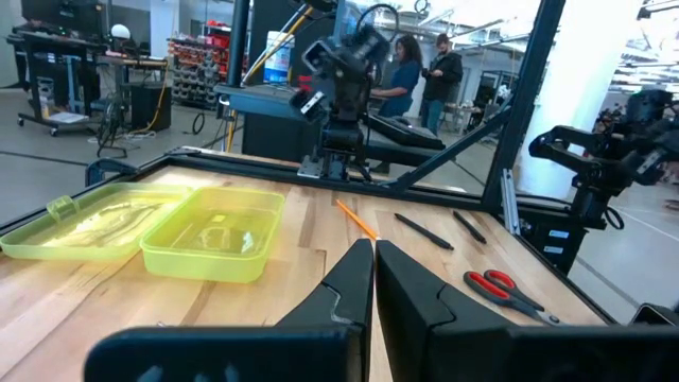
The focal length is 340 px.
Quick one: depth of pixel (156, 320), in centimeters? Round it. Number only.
26
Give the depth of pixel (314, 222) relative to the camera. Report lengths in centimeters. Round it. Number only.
44
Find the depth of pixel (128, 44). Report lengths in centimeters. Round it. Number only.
324
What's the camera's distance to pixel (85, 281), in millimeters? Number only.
288
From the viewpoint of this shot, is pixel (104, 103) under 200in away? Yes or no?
yes
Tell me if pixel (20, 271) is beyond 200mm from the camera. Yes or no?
yes
